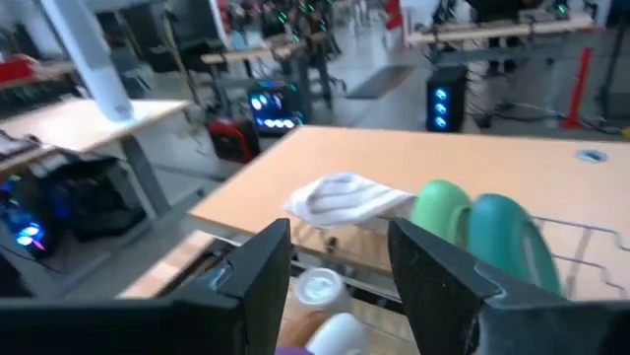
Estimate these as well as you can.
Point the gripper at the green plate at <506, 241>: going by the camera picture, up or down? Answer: down
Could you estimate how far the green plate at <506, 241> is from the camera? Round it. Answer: about 42cm
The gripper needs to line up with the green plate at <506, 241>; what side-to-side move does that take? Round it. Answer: right: 24cm
